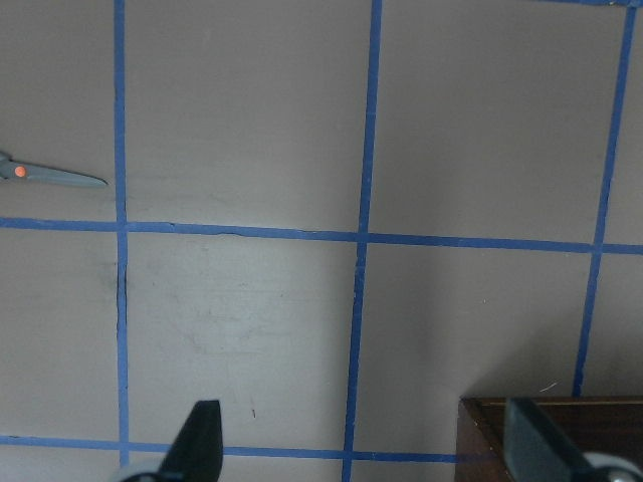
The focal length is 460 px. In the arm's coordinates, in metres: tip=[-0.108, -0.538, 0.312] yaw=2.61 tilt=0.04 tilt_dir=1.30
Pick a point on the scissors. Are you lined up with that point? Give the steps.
Scissors: at (12, 170)
Where the gripper would land: (333, 255)
Error right in the picture ≈ -0.313 m
Error up in the picture ≈ 0.090 m
Picture right, in the arm's axes = (cos(yaw), sin(yaw)) = (cos(2.61), sin(2.61)) = (-0.862, 0.507)
Picture up, in the arm's axes = (-sin(yaw), cos(yaw)) = (-0.507, -0.862)
Move = error right × picture right + error up × picture up = -0.313 × (-0.862, 0.507) + 0.090 × (-0.507, -0.862) = (0.224, -0.236) m
Goal = tip + move = (-0.108, -0.538) + (0.224, -0.236) = (0.116, -0.774) m
Distance to move = √(0.224² + (-0.236)²) = 0.325 m
Lined up (within 0.02 m)? 0.325 ≥ 0.02, so no
